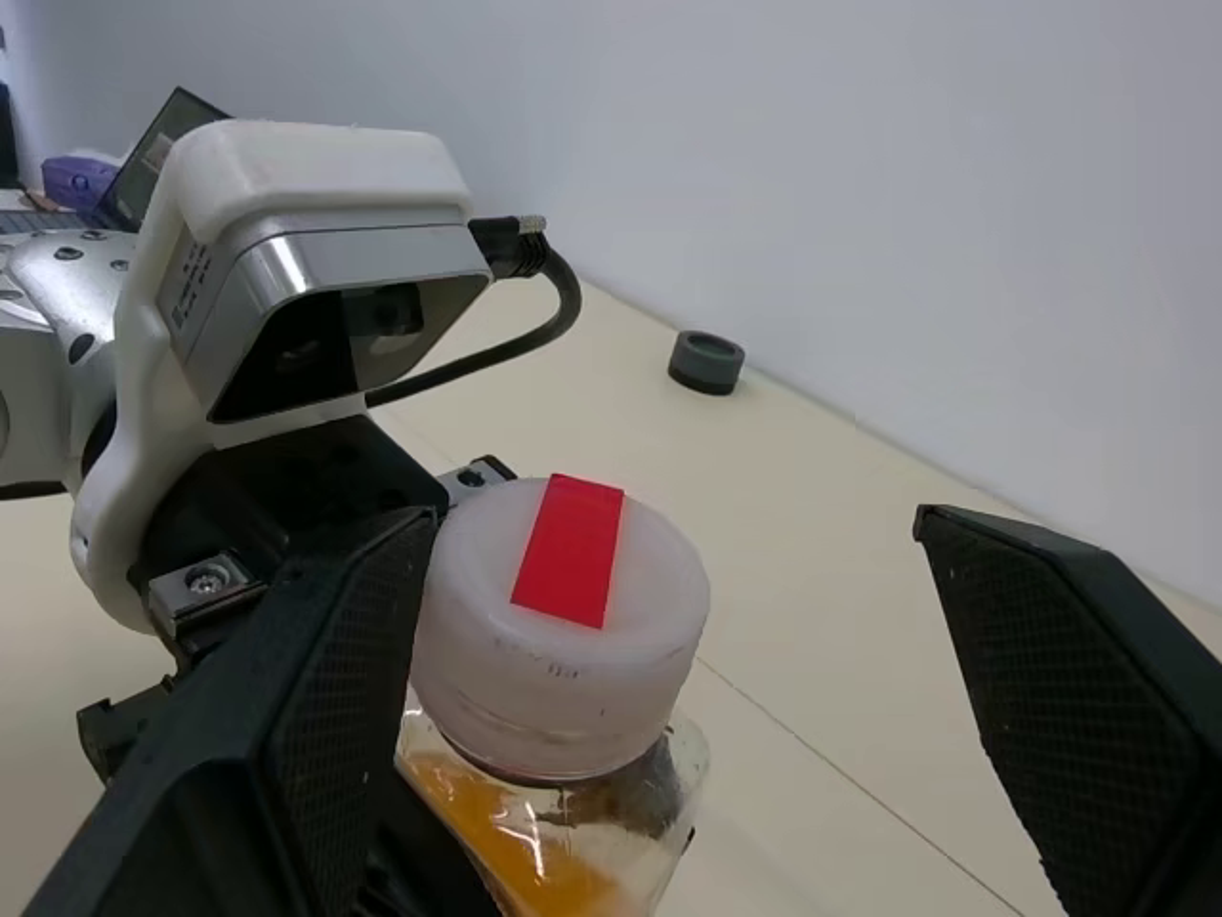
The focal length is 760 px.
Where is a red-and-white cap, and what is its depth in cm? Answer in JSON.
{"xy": [560, 583], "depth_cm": 10.3}
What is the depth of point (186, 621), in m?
0.12
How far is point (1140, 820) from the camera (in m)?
0.06
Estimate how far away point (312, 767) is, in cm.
6.3
